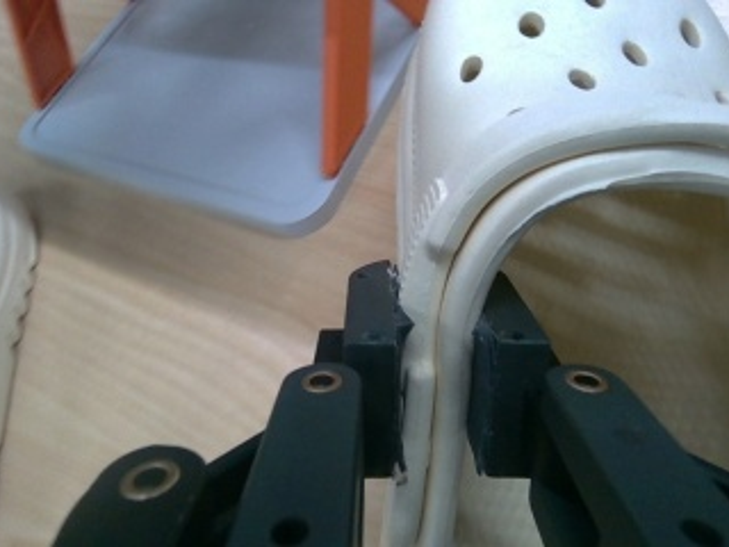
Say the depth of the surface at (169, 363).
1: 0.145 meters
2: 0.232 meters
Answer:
2
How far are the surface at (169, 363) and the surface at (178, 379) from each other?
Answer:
0.010 meters.
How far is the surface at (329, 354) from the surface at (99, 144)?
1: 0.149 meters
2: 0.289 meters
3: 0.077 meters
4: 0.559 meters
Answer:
2
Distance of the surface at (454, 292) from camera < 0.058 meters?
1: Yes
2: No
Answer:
2
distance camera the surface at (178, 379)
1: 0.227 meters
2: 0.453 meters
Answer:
1
